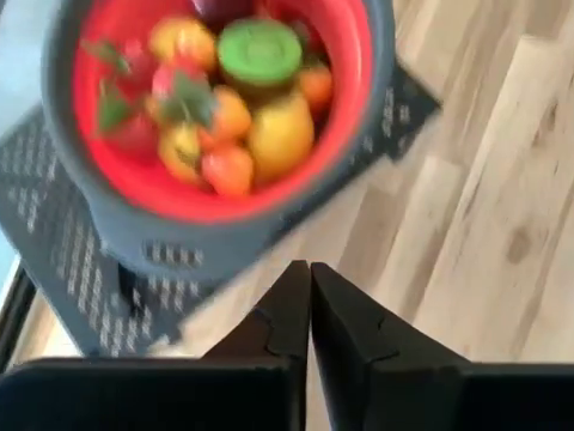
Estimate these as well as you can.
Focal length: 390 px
**Question:** Range to the bowl @ (x=128, y=180), in mm? No need to be exact. Just the number.
**Answer:** 224

**Question:** Let me know whether the spot at (x=150, y=184) is farther from the camera than 140 mm. Reply YES or NO.
**Answer:** YES

**Question:** Estimate how far from the lens the spot at (x=398, y=275) is. Use mm. No need to be exact. Just the number.
**Answer:** 390

**Question:** By what amount is the spot at (x=506, y=295) deeper than the spot at (x=323, y=280), in mm? No need to be exact. Just the number.
**Answer:** 282

**Question:** What's the camera depth reading for the spot at (x=280, y=163), in mm? No need to be exact. Just the number.
**Answer:** 238

**Question:** How far from the camera would you say the spot at (x=14, y=317) is, in mm? No need to be exact. Just the number.
**Answer:** 440

**Question:** please estimate depth for the spot at (x=512, y=47)
Use mm. No need to be exact. Just the number.
**Answer:** 396

